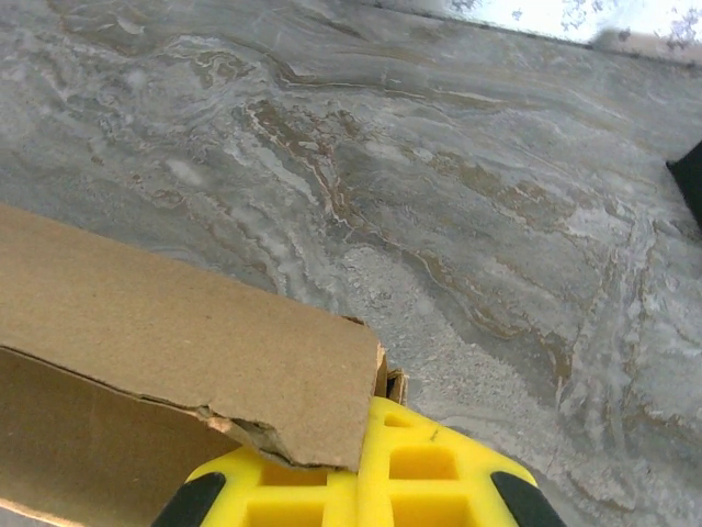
> Report the depth value at the surface at (126,145). Use metres.
0.323 m
> Need to know the nearer one: the surface at (609,495) or the surface at (569,183).
the surface at (609,495)
> In terms of distance from the camera, does the surface at (255,26) exceed the surface at (363,194)?
yep
> Which of the surface at (388,233) and the surface at (193,331) is the camera farther from?
the surface at (388,233)
